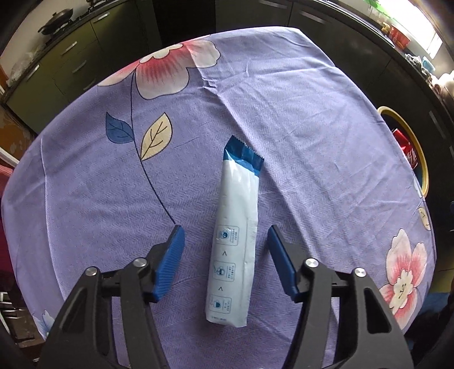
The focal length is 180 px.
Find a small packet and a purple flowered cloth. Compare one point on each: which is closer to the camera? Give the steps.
Small packet: at (230, 276), depth ≈ 9.0 cm
Purple flowered cloth: at (130, 162), depth ≈ 14.1 cm
Compare the depths: 9.0 < 14.1
Answer: small packet
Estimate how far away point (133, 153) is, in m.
0.144
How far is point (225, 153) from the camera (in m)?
0.116
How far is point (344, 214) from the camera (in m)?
0.129
